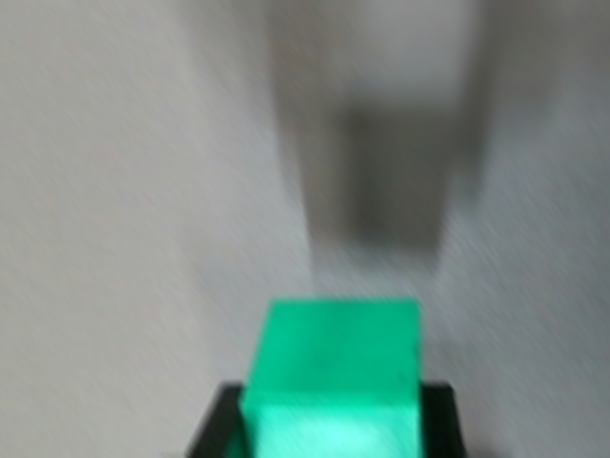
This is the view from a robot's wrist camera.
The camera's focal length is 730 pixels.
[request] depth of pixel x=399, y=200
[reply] 19.4 cm
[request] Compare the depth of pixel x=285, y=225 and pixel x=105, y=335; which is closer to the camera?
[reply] pixel x=285, y=225
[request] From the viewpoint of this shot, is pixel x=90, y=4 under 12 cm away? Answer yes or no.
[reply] no
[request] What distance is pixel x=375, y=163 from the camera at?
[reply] 18.8 cm
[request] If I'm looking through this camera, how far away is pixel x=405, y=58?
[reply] 17.1 cm
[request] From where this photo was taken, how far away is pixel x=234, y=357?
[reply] 23.7 cm
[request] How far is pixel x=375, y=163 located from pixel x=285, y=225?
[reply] 3.3 cm
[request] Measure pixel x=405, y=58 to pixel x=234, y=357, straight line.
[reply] 11.4 cm
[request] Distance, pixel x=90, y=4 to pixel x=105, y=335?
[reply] 10.9 cm
